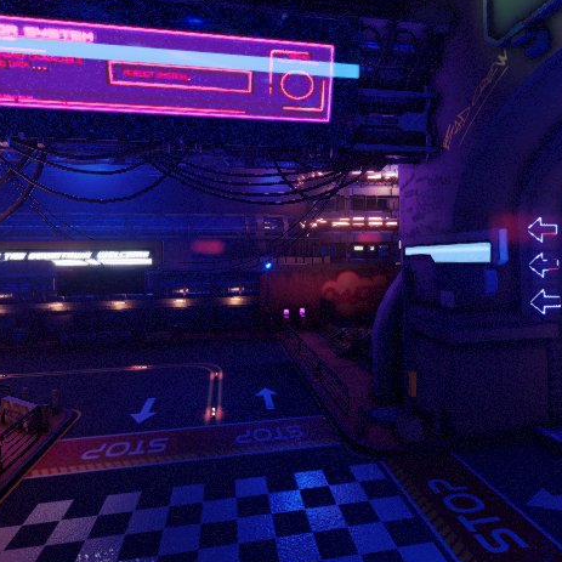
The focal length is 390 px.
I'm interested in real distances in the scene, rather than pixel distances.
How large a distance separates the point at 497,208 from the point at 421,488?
33.3 feet

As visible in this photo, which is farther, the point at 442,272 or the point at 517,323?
the point at 517,323

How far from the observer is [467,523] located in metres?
10.3

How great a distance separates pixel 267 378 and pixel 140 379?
288 inches

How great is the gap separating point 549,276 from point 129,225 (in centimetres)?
3037

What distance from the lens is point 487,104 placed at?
11913 millimetres

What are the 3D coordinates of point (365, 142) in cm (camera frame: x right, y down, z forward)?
(343, -558, 1487)

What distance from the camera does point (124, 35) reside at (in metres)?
11.9

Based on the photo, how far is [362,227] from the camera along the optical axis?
3801cm

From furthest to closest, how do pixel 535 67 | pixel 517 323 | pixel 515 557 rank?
pixel 517 323 > pixel 535 67 > pixel 515 557

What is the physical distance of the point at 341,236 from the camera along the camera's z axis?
37468mm

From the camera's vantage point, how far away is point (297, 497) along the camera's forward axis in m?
11.8

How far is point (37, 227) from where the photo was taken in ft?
107

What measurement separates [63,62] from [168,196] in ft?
141

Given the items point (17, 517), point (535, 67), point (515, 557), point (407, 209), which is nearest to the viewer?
point (515, 557)

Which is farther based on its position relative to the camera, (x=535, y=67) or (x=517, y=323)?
(x=517, y=323)

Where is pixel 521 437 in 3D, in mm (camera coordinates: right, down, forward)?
(8870, 5662, 14507)

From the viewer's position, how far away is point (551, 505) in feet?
35.7

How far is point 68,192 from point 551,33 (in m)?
47.7

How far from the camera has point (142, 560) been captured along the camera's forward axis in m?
9.74

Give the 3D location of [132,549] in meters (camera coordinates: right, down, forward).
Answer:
(-3.45, 6.25, 10.10)

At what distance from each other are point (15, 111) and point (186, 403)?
1378 centimetres

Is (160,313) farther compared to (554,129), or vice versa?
(160,313)
